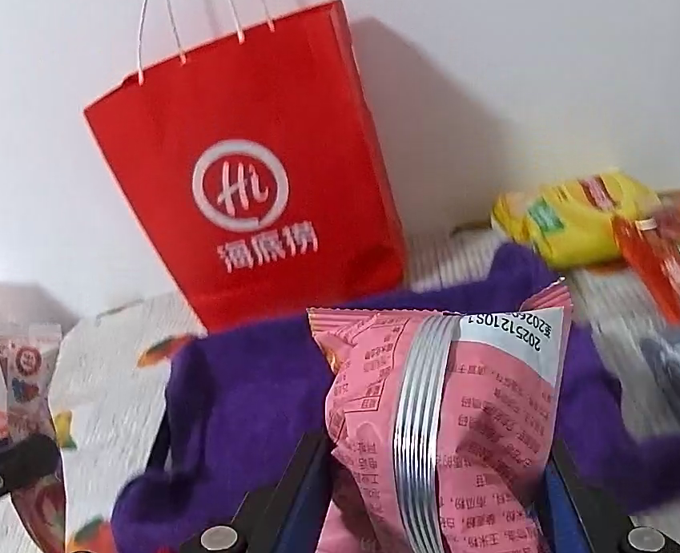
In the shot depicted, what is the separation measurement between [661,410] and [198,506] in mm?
341

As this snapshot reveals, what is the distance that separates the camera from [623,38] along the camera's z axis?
41.1 centimetres

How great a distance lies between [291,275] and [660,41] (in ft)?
1.507

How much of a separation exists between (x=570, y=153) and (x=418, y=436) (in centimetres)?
49.9

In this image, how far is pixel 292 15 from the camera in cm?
41.6

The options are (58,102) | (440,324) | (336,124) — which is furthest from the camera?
(58,102)

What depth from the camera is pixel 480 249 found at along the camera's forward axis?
50.0 cm

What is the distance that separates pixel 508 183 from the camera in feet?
1.714

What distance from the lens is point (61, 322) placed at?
677 millimetres

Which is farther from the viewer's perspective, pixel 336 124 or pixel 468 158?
pixel 468 158

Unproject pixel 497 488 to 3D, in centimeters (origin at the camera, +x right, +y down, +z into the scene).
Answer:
(3.0, 4.1, 8.6)

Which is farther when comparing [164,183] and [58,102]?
[58,102]

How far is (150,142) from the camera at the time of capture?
0.384m

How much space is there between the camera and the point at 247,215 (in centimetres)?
42.6

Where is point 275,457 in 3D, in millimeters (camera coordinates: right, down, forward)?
(-51, 133, 350)

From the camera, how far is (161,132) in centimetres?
37.9

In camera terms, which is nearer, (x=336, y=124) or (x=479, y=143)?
(x=336, y=124)

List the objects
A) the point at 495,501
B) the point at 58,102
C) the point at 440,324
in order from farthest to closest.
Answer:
1. the point at 58,102
2. the point at 440,324
3. the point at 495,501

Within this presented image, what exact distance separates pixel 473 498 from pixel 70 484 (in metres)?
0.452

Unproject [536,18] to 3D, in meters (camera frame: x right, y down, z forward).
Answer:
(0.180, -0.262, 0.414)

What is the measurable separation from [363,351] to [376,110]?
41.8 cm

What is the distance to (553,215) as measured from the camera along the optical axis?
41.9 centimetres

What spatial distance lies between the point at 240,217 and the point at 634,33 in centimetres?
43.7
